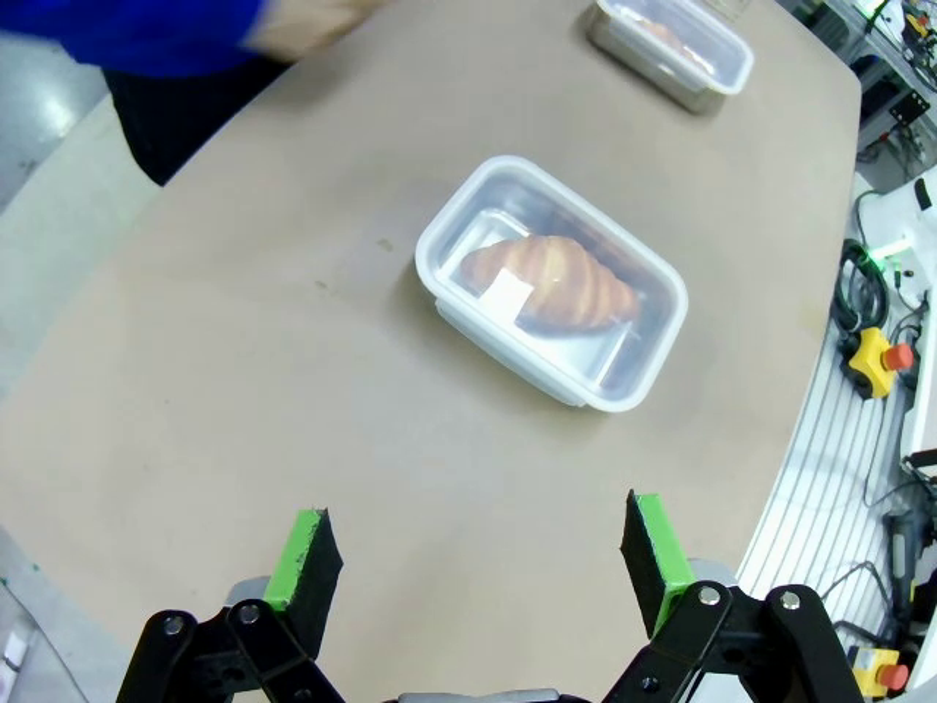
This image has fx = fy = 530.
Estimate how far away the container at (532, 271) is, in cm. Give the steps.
True size ≈ 19.3 cm
Edges: (443, 210), (661, 366)
Size in the image = √((661 − 443)² + (366 − 210)²) = 268 px
Distance from the camera = focal length × true size / size in the image = 530 × 19.3 / 268 = 38.2 cm
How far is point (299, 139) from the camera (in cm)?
41.5
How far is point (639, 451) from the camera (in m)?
0.413
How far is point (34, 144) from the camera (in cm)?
122.1
